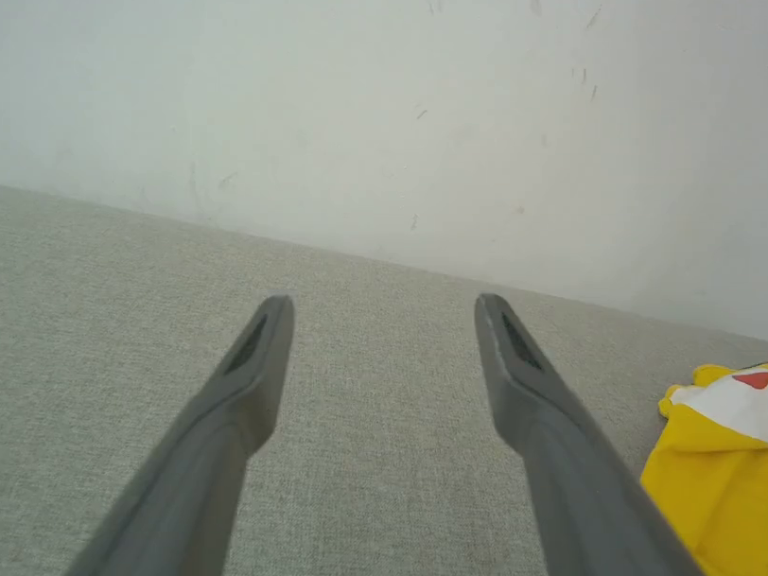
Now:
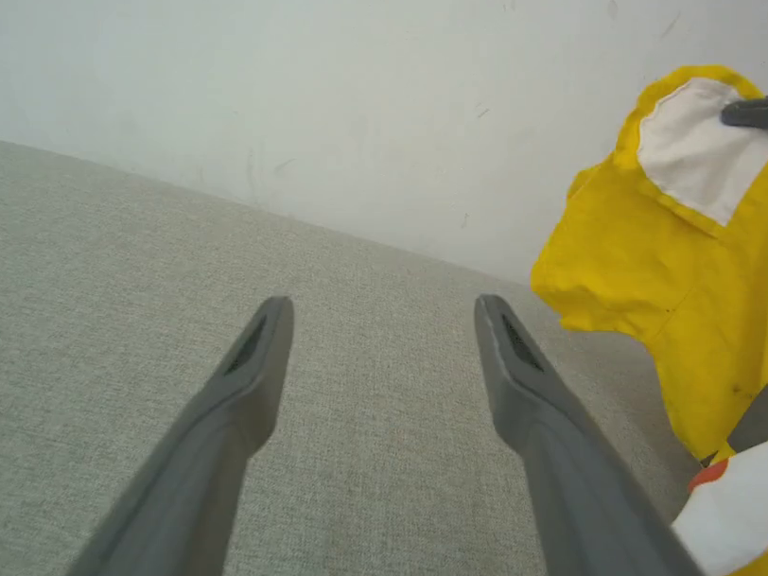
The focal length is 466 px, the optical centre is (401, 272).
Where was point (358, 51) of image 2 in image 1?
[291, 60]
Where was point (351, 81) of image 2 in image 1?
[287, 91]
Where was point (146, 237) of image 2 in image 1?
[76, 262]
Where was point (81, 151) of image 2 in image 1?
[18, 179]
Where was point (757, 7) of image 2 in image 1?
out of view
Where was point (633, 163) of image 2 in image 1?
moved
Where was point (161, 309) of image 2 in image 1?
[89, 334]
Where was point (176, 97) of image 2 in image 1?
[110, 118]
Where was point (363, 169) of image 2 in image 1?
[308, 177]
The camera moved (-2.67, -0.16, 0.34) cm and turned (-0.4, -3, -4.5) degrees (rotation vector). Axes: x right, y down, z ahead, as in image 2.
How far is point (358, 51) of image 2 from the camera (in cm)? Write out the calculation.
In image 1: (291, 60)
Lens distortion: small
With the camera's turn undone = (291, 60) rotated by (0.4, 3, 4.5) degrees = (333, 51)
Shift in x = 333 − 358 = -25 px
Pixels from centre = 333 − 401 = -68 px
Depth = (focal length × move right − pixels from centre × move ahead) ÷ shift = (466 × (-2.67) − (-68) × 0.34) ÷ (-25) = (-1244.22 − (-23.12)) ÷ (-25) = -1221.1 ÷ (-25) = 48.8 cm
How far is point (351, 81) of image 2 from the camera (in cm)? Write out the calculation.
In image 1: (287, 91)
Lens distortion: small
With the camera's turn undone = (287, 91) rotated by (0.4, 3, 4.5) degrees = (327, 82)
Shift in x = 327 − 351 = -24 px
Pixels from centre = 327 − 401 = -74 px
Depth = (focal length × move right − pixels from centre × move ahead) ÷ shift = (466 × (-2.67) − (-74) × 0.34) ÷ (-24) = (-1244.22 − (-25.16)) ÷ (-24) = -1219.06 ÷ (-24) = 50.8 cm
